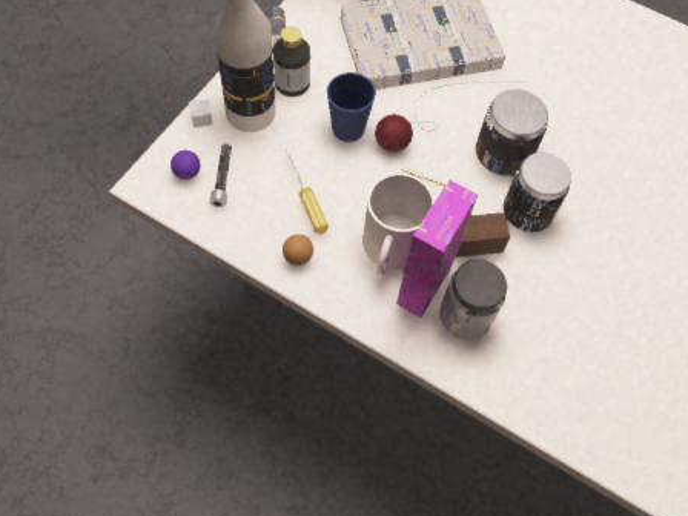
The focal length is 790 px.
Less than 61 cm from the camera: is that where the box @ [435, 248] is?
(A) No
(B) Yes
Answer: (A) No
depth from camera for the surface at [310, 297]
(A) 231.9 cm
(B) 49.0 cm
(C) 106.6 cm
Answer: (C) 106.6 cm
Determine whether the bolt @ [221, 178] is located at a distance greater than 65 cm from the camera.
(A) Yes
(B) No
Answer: (A) Yes
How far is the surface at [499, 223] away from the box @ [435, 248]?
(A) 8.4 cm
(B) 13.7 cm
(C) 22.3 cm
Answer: (C) 22.3 cm
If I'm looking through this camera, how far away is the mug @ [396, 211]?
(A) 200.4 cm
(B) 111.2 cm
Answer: (B) 111.2 cm
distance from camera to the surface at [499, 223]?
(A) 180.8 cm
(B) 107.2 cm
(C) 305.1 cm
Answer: (B) 107.2 cm
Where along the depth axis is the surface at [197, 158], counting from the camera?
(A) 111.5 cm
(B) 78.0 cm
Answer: (A) 111.5 cm
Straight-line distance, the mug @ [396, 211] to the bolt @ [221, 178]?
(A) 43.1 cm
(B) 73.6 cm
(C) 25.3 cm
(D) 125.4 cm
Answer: (C) 25.3 cm
